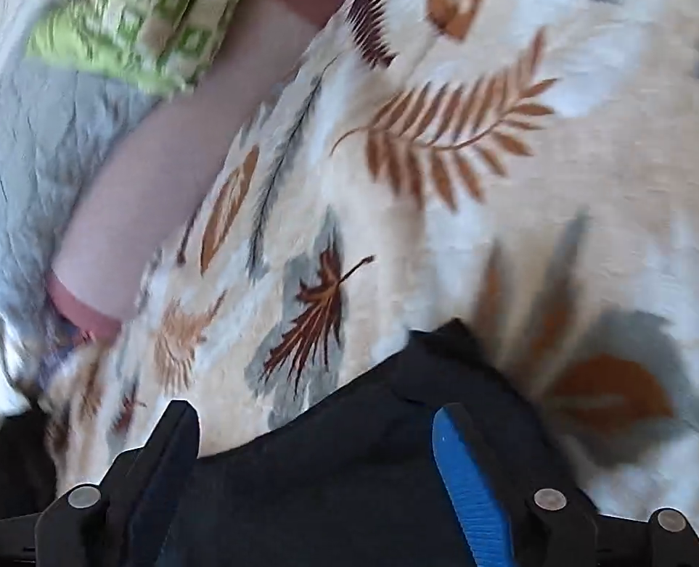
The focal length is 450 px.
Give me the range from the camera to the point at (144, 383). Report lengths in millimetres. Roughly is fine.
=> 530 millimetres
Depth of the point at (168, 22) from the viewer (millimetres)? Roughly is fine.
=> 448 millimetres
Give me the depth of the point at (93, 366). Report lengths in millimetres. Roughly is fine.
=> 761 millimetres
